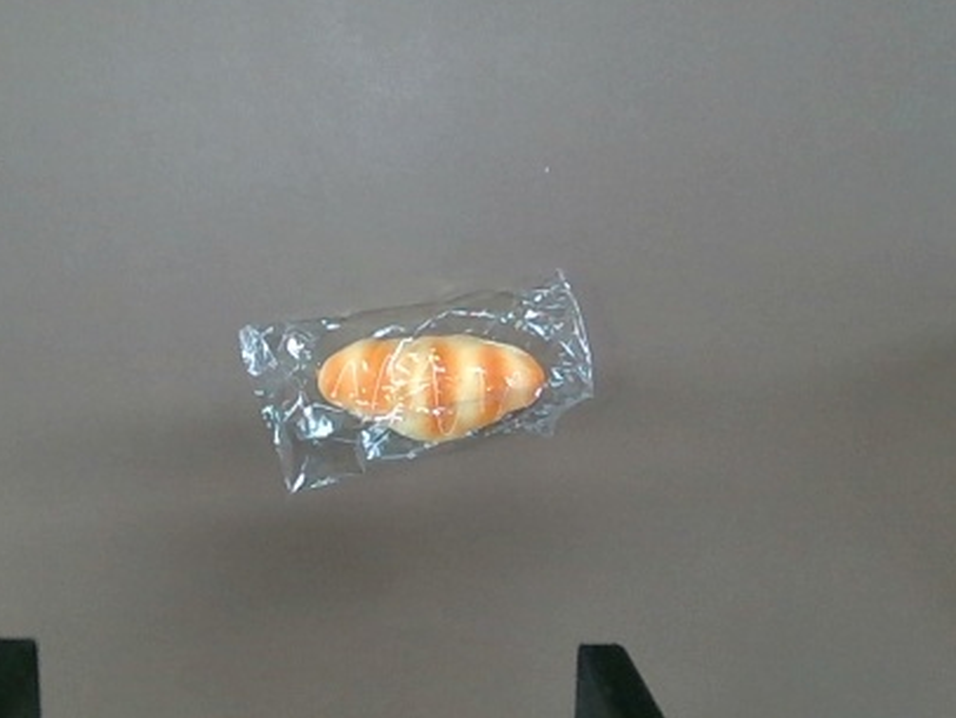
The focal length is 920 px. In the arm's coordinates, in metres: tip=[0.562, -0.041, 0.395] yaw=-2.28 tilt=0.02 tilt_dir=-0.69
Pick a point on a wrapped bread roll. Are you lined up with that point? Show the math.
Wrapped bread roll: pixel (425, 382)
Where the gripper would land: (345, 312)
Offset right in the picture ~ 0.047 m
Offset up in the picture ~ -0.039 m
Picture right, in the arm's axes = (cos(yaw), sin(yaw)) = (cos(-2.28), sin(-2.28)) = (-0.651, -0.759)
Picture up, in the arm's axes = (-sin(yaw), cos(yaw)) = (0.759, -0.651)
Move = offset right * picture right + offset up * picture up = 0.047 * (-0.651, -0.759) + (-0.039) * (0.759, -0.651) = (-0.060, -0.010) m
New position = tip + move = (0.562, -0.041) + (-0.060, -0.010) = (0.502, -0.051) m
Distance to move = sqrt((-0.060)**2 + (-0.010)**2) = 0.061 m
Lined up (within 0.02 m)? 0.061 >= 0.02, so no
